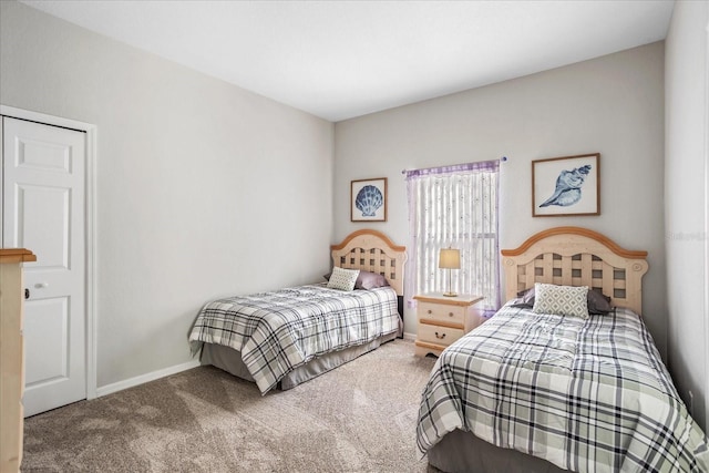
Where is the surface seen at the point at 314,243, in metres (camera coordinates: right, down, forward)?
(-0.51, 0.08, 4.76)

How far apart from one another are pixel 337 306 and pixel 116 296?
1.78 m

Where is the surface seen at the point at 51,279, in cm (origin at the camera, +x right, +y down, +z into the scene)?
(-209, 30, 260)

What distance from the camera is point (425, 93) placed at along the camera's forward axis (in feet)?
13.2

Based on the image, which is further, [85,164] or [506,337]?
[85,164]

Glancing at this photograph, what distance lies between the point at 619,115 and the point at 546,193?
815 millimetres

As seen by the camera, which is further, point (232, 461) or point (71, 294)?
point (71, 294)

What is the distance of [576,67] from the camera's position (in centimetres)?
331

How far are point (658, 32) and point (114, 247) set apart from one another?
445 centimetres

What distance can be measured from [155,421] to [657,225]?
3924mm

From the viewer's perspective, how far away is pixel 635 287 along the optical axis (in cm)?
300

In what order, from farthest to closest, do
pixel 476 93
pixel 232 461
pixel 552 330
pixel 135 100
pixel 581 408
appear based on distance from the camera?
pixel 476 93
pixel 135 100
pixel 552 330
pixel 232 461
pixel 581 408

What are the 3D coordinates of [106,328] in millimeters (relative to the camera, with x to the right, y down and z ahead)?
(-1898, 705, 2891)

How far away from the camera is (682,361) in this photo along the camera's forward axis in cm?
214

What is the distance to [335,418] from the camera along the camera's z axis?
249 centimetres

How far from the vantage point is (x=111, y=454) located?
81.7 inches

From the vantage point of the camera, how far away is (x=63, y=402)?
265 centimetres

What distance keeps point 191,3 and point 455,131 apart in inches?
105

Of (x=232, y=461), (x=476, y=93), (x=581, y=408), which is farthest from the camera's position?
(x=476, y=93)

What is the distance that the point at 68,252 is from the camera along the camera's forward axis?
269 centimetres

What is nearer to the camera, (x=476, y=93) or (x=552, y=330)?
(x=552, y=330)

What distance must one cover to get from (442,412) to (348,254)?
10.1 feet

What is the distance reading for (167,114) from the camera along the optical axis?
3.27 metres
